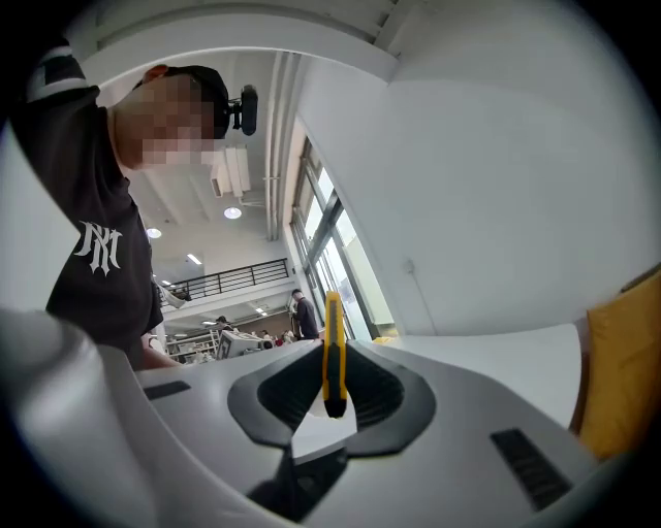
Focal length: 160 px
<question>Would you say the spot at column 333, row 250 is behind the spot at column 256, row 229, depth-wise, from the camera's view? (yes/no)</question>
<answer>No.</answer>
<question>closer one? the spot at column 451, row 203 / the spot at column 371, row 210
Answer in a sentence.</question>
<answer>In the depth comparison of the spot at column 451, row 203 and the spot at column 371, row 210, the closer one is the spot at column 451, row 203.</answer>
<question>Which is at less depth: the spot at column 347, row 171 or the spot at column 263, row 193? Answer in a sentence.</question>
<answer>Depth-wise, of the spot at column 347, row 171 and the spot at column 263, row 193, the nearer is the spot at column 347, row 171.</answer>
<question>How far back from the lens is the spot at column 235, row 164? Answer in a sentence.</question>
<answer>The estimated depth of the spot at column 235, row 164 from the camera is 10.3ft.</answer>
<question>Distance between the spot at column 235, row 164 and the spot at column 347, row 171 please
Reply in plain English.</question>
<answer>Straight-line distance, the spot at column 235, row 164 to the spot at column 347, row 171: 11.2ft.</answer>
